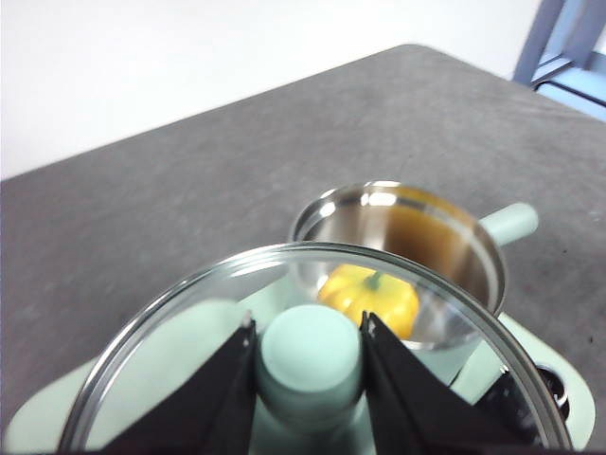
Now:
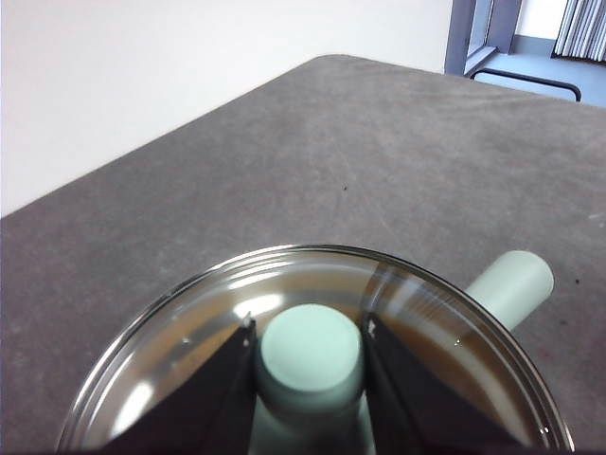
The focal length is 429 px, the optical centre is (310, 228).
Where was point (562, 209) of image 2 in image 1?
[572, 203]
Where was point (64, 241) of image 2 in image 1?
[206, 151]
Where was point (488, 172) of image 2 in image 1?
[523, 165]
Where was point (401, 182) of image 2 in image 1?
[454, 159]
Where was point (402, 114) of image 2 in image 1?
[466, 107]
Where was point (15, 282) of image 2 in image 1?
[175, 170]
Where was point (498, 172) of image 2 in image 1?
[531, 167]
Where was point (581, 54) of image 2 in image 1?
out of view
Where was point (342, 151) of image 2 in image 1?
[412, 127]
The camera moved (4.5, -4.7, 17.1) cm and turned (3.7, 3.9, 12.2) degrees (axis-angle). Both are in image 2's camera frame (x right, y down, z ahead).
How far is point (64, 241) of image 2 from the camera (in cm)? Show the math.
In image 1: (206, 151)
Lens distortion: small
With the camera's turn undone = (206, 151) rotated by (-3.7, -3.9, -12.2) degrees = (164, 205)
Parallax in x = 164 - 64 = 100 px
Pixels from centre = 164 - 310 = -146 px
Depth = (focal length * move right - pixels from centre * move ahead) / parallax = (429 * 4.5 - (-146) * 17.1) / 100 = (1930.5 - (-2496.6)) / 100 = 4427.1 / 100 = 44.3 cm
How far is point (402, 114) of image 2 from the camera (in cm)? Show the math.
In image 1: (466, 107)
Lens distortion: small
With the camera's turn undone = (466, 107) rotated by (-3.7, -3.9, -12.2) degrees = (407, 112)
Parallax in x = 407 - 402 = 5 px, too small to triangulate
Depth by eye: about 63.5 cm
